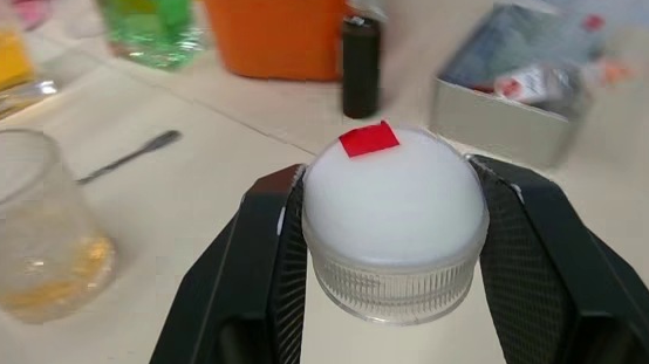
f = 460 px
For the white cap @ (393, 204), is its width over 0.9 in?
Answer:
Yep
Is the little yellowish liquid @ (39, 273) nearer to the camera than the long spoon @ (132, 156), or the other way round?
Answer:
The little yellowish liquid
